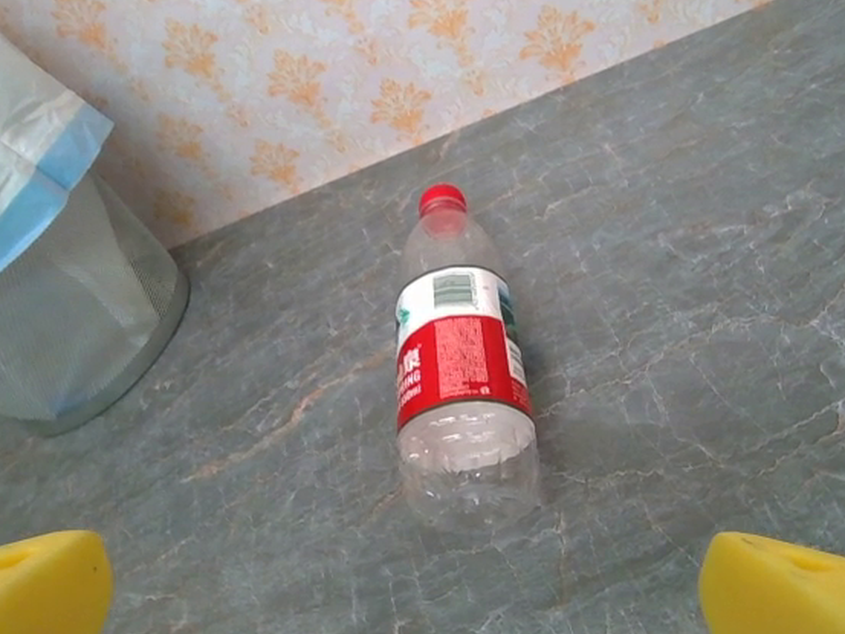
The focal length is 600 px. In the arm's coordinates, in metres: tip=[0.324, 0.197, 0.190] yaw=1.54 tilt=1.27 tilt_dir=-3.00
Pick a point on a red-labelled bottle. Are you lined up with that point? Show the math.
Red-labelled bottle: at (466, 436)
Spot straight below the gripper: below the picture
Gap right in the picture: about -0.040 m
Gap up in the picture: about 0.114 m
Picture right, in the arm's axes = (cos(yaw), sin(yaw)) = (cos(1.54), sin(1.54)) = (0.031, 1.000)
Picture up, in the arm's axes = (-sin(yaw), cos(yaw)) = (-1.000, 0.031)
Move = gap right * picture right + gap up * picture up = -0.040 * (0.031, 1.000) + 0.114 * (-1.000, 0.031) = (-0.115, -0.036) m
New position = tip + move = (0.324, 0.197) + (-0.115, -0.036) = (0.209, 0.161) m
Length of the move = sqrt((-0.115)^2 + (-0.036)^2) = 0.121 m
Lined up (within 0.02 m)? 0.121 >= 0.02, so no
